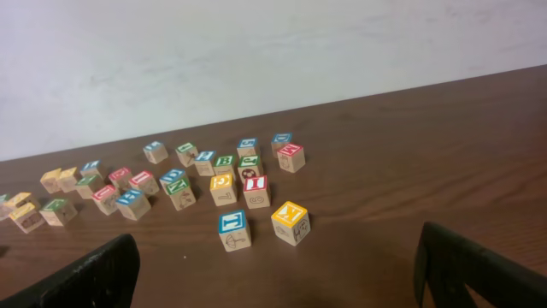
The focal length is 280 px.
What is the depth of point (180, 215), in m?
0.383
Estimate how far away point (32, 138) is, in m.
0.674
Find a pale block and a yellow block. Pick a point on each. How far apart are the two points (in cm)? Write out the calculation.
Pale block: at (57, 212), depth ≈ 40.5 cm
Yellow block: at (291, 212), depth ≈ 30.2 cm
Difference in the image plane ≈ 33.9 cm
Depth difference = 40.5 - 30.2 = 10.3 cm
Distance = √(difference in the image plane² + depth difference²) = √(33.9² + 10.3²) = 35.4 cm
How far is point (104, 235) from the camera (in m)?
0.378
